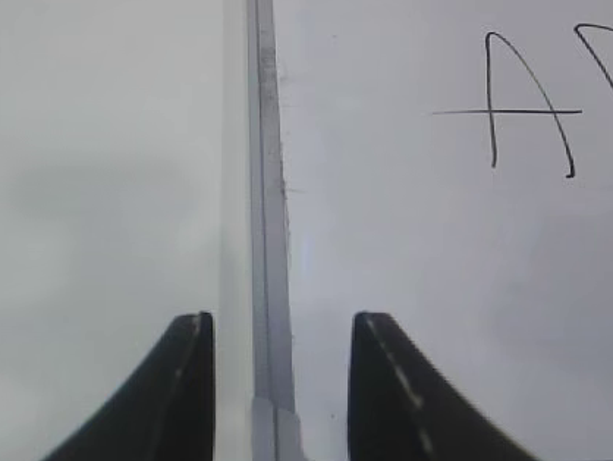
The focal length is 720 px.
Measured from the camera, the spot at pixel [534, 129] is 37.2 centimeters away.
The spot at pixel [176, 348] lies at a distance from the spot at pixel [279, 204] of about 23.7 centimeters.
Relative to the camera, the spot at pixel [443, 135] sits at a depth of 36.7 centimeters.
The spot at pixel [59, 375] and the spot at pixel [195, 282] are 6.7 centimeters apart.
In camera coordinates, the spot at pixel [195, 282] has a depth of 31.6 centimeters.
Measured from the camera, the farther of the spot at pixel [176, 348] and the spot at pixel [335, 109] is the spot at pixel [335, 109].
